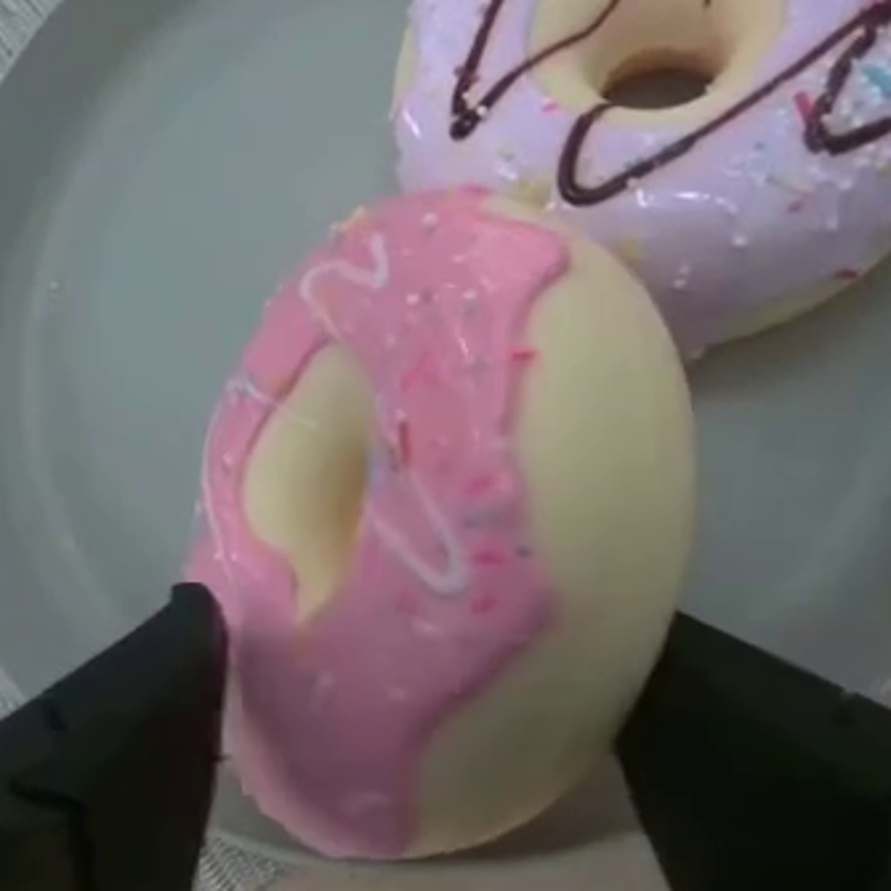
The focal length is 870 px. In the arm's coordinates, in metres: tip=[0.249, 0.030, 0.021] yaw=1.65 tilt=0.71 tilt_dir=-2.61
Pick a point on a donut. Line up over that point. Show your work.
Donut: at (442, 541)
Where the gripper would land: (413, 618)
Gap right in the image ≈ 0.011 m
Gap up in the image ≈ 0.003 m
Image right, in the arm's axes = (cos(yaw), sin(yaw)) = (cos(1.65), sin(1.65)) = (-0.079, 0.997)
Image up, in the arm's axes = (-sin(yaw), cos(yaw)) = (-0.997, -0.079)
Move = gap right · image right + gap up · image up = 0.011 · (-0.079, 0.997) + 0.003 · (-0.997, -0.079) = (-0.004, 0.011) m
New position = tip + move = (0.249, 0.030) + (-0.004, 0.011) = (0.245, 0.041) m
Distance to move = √((-0.004)² + 0.011²) = 0.012 m
Lined up before the move (within 0.02 m)? 0.012 < 0.02, so yes
